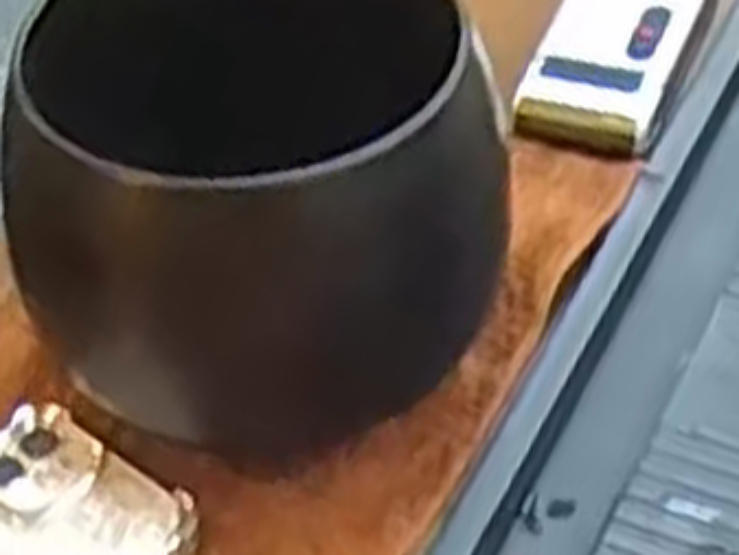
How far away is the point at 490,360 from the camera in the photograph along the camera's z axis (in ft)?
1.847

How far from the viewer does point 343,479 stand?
53.3 cm

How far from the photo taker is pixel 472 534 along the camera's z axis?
0.518 m

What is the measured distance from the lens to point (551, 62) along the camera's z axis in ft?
2.109

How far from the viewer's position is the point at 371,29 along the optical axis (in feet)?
1.784

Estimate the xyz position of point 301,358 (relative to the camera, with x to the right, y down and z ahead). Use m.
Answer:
(-0.021, 0.025, 0.533)

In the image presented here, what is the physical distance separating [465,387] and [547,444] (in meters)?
0.032

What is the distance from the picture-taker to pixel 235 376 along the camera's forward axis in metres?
0.524

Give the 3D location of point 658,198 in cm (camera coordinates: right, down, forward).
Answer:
(10.1, -2.7, 61.8)

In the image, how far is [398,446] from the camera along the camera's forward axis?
1.779 feet

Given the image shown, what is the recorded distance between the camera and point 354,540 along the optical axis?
20.15 inches

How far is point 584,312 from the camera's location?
0.577m

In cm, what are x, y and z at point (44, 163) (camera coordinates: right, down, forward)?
(-9.2, -3.2, 49.7)

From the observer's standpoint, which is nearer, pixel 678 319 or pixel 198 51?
pixel 198 51

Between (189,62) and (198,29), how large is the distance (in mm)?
11

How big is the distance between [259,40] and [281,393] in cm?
10.7

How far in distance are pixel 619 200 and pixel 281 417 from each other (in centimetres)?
15.1

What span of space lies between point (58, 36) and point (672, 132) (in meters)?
0.240
